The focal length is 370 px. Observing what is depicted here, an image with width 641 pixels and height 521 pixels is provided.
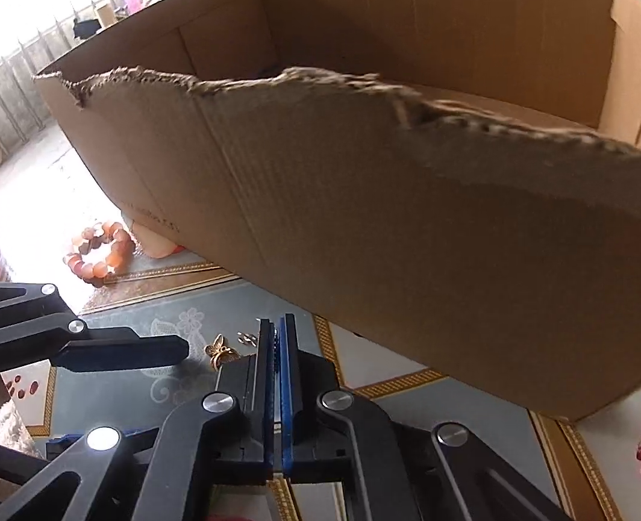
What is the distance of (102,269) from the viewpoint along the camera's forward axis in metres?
0.194

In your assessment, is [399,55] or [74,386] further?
[399,55]

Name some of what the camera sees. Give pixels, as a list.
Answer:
- bead bracelet (100, 249)

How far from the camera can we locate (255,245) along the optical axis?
140mm

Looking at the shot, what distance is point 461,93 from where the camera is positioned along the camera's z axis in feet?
0.821

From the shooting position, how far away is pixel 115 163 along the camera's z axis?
0.525ft

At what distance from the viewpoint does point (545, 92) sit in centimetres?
21.0

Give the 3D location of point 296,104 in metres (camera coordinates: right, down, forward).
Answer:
(-0.004, -0.032, 0.070)

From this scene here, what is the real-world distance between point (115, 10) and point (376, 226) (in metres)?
1.856

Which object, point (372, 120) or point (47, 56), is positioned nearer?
point (372, 120)

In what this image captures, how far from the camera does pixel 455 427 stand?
73mm

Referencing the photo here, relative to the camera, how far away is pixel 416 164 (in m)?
0.067

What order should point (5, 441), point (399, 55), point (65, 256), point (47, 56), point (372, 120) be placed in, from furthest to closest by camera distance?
1. point (47, 56)
2. point (399, 55)
3. point (65, 256)
4. point (5, 441)
5. point (372, 120)

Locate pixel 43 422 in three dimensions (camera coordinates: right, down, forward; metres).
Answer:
(-0.140, 0.088, 0.138)

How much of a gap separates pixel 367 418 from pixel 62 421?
6.17 inches

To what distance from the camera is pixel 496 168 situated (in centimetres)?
5.7

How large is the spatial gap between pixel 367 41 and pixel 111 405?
1.000 feet
